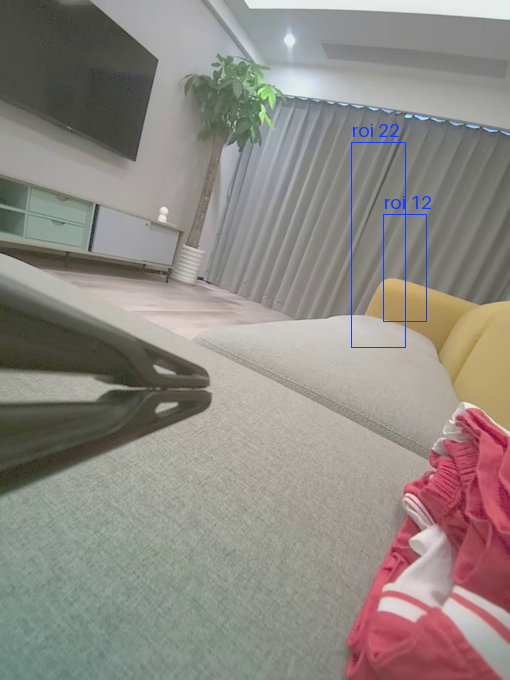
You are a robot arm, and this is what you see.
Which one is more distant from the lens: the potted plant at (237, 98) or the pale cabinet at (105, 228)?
I'd go with the potted plant.

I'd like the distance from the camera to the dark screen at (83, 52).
It's roughly 2.24m from the lens.

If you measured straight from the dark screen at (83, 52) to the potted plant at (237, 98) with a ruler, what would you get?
Around 1.29m, point to point.

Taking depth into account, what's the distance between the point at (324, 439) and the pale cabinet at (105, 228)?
~2.61m

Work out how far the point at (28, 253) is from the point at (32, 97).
~0.92m

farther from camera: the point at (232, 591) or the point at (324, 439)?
Farther: the point at (324, 439)

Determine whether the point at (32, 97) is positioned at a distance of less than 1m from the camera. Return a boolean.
false

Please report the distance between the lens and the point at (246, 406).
Roughly 0.30m from the viewpoint.

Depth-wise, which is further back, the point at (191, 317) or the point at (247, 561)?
It's the point at (191, 317).

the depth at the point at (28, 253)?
2.40m from the camera.

